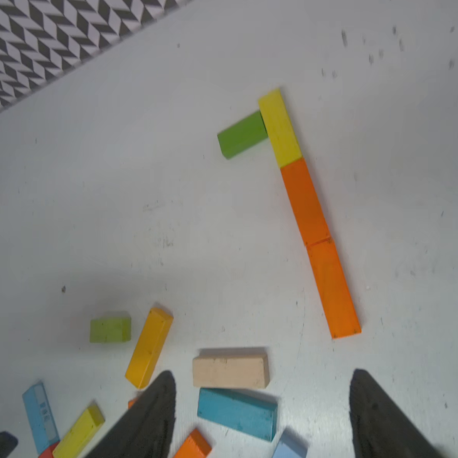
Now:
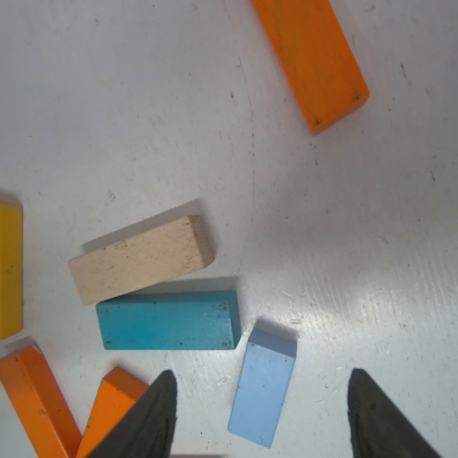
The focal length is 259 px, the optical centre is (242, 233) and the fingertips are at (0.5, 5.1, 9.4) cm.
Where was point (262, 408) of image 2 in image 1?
out of view
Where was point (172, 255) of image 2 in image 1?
[249, 375]
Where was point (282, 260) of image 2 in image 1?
[307, 396]
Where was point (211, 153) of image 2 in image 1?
[280, 326]
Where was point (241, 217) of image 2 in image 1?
[288, 364]
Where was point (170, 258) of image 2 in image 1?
[248, 377]
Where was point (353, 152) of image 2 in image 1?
[352, 352]
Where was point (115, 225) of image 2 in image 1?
[220, 345]
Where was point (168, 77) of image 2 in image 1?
[267, 283]
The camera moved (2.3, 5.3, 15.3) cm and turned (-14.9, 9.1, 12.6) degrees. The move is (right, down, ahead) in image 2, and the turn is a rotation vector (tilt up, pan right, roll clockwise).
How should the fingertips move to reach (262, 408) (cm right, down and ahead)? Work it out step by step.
In image 1: out of view, so can't triangulate
Depth by eye ≈ 14.5 cm
Right of the camera ≈ 1.1 cm
Down from the camera ≈ 9.1 cm
Offset = (right, down, depth) − fingertips = (1.1, 9.1, 14.5) − (0.5, 5.1, 9.4) = (0.6, 4.0, 5.1) cm
If I closed now, would that point be between the fingertips? no
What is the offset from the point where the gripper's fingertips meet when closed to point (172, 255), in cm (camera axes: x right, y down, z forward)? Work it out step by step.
In image 1: (249, 375)
Lens distortion: small
Without the rotation = (249, 375) rotated by (14.9, -9.1, -12.6) degrees = (230, 297)
Shift in x = 230 − 172 = 58 px
Pixels from centre = 230 − 242 = -12 px
Depth = (focal length × move right − pixels from centre × move ahead) ÷ shift = (259 × 2.3 − (-12) × 15.3) ÷ 58 = (595.7 − (-183.6)) ÷ 58 = 779.3 ÷ 58 = 13.4 cm
Right of the camera = (x − centre x) × depth ÷ focal length = (172 − 242) × 13.4 ÷ 259 = -3.6 cm
Down from the camera = (y − centre y) × depth ÷ focal length = (255 − 233) × 13.4 ÷ 259 = 1.1 cm
Offset = (right, down, depth) − fingertips = (-3.6, 1.1, 13.4) − (0.5, 5.1, 9.4) = (-4.1, -4.0, 4.0) cm
If I closed now, would that point be between the fingertips? no
